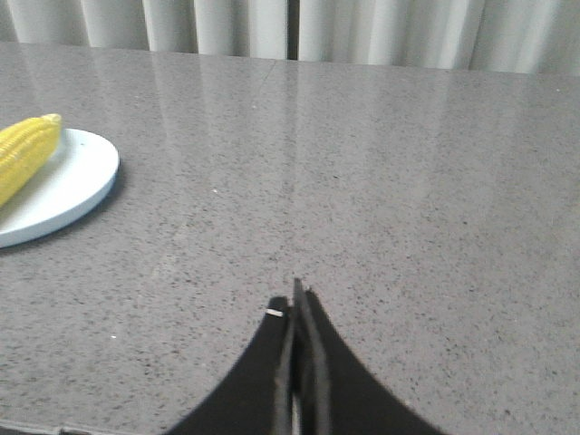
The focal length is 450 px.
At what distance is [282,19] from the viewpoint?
713mm

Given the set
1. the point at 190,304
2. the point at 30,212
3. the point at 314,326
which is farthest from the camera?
the point at 30,212

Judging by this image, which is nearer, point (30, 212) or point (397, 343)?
point (397, 343)

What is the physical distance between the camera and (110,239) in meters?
0.354

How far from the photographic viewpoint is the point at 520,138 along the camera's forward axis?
1.667 ft

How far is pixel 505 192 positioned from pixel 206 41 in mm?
544

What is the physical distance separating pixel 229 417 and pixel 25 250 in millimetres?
337

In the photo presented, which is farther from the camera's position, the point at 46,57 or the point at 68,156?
the point at 46,57

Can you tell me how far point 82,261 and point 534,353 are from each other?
0.312m

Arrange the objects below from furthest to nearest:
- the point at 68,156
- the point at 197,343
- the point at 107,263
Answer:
the point at 68,156 > the point at 107,263 > the point at 197,343

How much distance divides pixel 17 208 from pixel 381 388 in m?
0.391

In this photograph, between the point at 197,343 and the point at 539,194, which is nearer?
the point at 197,343

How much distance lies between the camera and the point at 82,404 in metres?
0.242

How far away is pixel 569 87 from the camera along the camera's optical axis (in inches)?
25.27

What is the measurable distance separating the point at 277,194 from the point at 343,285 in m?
0.125

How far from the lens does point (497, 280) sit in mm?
323

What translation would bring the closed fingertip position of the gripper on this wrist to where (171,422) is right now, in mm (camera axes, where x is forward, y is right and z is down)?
(119, -63, 81)

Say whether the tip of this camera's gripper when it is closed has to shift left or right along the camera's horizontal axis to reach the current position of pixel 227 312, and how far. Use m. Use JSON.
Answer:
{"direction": "left", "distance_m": 0.042}

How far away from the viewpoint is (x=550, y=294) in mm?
313

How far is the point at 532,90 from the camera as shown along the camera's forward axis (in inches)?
24.81

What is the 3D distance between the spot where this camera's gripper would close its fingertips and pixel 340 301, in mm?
193

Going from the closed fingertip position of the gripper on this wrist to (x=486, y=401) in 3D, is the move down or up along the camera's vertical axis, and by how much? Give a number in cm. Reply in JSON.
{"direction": "down", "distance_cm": 7.5}

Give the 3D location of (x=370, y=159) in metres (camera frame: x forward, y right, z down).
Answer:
(0.465, 0.086, -0.049)

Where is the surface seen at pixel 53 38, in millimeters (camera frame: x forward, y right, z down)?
(792, -412, -296)

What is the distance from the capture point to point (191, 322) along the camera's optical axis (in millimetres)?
289

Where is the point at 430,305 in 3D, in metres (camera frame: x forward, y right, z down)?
(0.302, 0.097, 0.067)

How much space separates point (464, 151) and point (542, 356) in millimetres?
259
